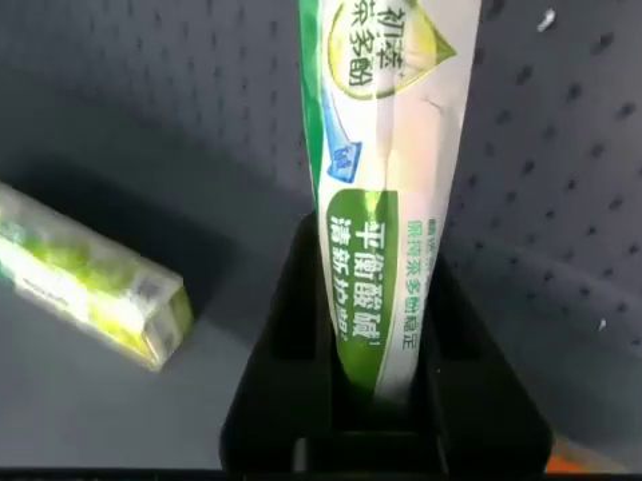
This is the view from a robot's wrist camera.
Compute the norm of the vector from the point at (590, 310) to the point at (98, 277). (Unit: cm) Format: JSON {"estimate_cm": 33}
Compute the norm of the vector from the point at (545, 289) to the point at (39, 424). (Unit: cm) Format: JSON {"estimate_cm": 34}
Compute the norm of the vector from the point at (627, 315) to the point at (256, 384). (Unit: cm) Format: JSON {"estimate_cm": 31}
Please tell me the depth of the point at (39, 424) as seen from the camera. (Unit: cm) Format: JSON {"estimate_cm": 26}
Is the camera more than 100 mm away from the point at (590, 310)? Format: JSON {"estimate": true}
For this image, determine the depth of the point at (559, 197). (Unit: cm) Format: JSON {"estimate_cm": 26}
